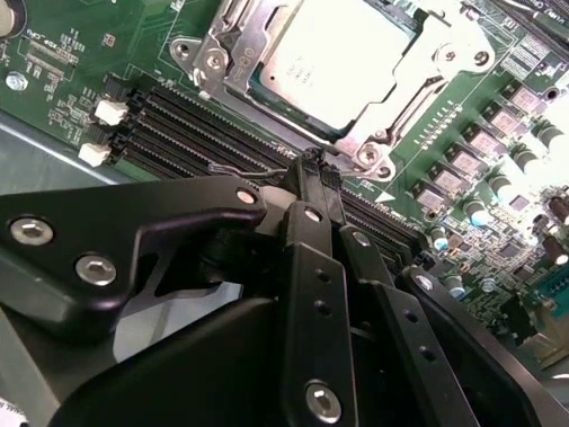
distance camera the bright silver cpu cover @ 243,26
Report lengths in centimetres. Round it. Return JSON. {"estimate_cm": 15}
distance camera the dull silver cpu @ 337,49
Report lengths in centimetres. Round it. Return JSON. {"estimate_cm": 15}
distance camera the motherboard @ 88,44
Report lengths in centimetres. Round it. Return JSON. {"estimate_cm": 17}
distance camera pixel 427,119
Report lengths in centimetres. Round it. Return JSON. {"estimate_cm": 18}
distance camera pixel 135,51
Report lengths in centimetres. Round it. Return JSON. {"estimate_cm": 17}
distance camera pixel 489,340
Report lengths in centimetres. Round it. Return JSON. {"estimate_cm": 11}
